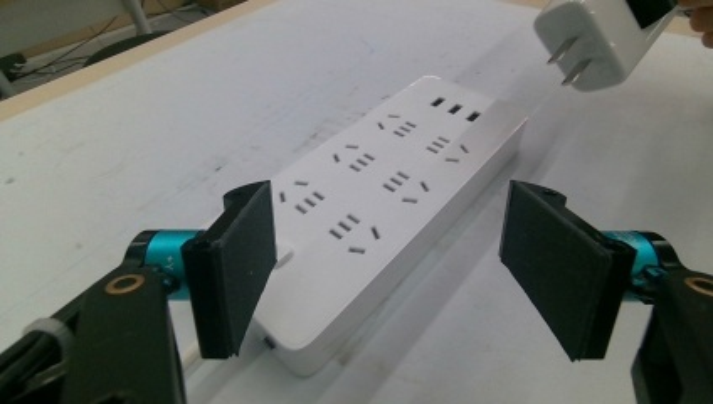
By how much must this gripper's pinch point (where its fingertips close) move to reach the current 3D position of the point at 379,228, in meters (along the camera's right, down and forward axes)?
(0.002, 0.005, 0.069)

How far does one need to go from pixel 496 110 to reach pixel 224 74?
26.0cm

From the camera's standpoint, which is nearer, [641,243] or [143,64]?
[641,243]

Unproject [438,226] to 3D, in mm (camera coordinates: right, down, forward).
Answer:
(44, 13, 200)

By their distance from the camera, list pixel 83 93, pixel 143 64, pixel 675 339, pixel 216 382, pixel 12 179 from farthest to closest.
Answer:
1. pixel 143 64
2. pixel 83 93
3. pixel 12 179
4. pixel 216 382
5. pixel 675 339

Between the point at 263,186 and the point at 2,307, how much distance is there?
0.625 ft

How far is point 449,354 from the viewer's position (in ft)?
0.55

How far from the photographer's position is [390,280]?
0.18 meters

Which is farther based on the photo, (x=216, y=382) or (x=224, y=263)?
(x=216, y=382)

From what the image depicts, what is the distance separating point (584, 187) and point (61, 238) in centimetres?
33.4

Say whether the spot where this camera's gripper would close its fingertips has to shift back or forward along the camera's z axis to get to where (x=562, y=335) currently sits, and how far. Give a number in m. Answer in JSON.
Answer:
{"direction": "back", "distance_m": 0.031}

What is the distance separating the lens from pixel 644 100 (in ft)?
1.02

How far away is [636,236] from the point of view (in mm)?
82

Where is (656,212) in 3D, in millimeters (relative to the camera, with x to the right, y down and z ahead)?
(185, 7, 223)

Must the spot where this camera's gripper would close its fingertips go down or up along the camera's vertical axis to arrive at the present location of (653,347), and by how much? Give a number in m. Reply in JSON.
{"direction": "down", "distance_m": 0.020}

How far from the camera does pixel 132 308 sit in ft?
0.20

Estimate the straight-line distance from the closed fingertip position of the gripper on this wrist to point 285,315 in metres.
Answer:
0.07

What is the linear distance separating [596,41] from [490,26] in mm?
272

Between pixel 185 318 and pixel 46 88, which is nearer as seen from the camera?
pixel 185 318

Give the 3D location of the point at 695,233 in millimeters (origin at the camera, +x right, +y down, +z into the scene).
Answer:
(198, 18, 212)

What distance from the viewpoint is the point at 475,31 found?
41.7 cm

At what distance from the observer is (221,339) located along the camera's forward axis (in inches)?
3.05

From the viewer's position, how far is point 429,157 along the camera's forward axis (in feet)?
0.72

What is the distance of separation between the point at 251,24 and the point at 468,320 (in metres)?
0.43

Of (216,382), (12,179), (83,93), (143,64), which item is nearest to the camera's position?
(216,382)

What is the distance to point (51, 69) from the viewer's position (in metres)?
1.79

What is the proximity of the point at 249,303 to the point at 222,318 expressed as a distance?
0.043ft
